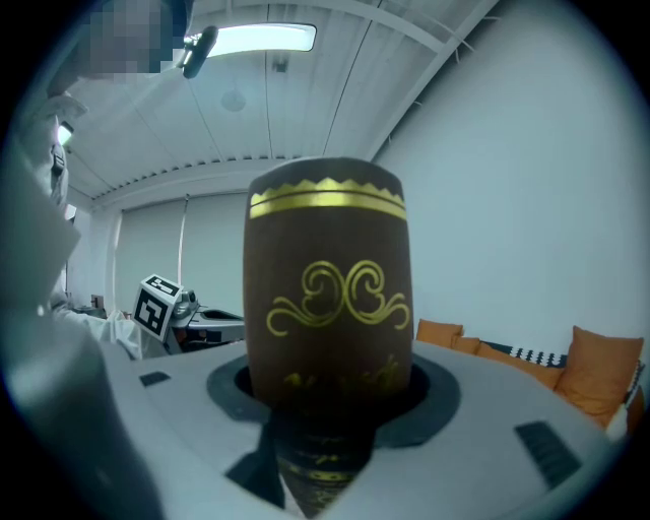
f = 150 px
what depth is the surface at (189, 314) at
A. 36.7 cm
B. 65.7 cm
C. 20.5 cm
C.
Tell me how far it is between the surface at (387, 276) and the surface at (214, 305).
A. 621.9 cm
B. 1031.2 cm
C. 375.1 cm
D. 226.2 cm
D.
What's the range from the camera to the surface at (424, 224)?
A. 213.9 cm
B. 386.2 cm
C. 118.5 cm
C.
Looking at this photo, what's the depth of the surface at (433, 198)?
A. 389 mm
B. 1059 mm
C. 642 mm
B.
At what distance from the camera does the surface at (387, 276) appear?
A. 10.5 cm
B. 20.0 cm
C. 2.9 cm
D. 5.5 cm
D.
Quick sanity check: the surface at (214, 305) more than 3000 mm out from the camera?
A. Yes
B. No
B.
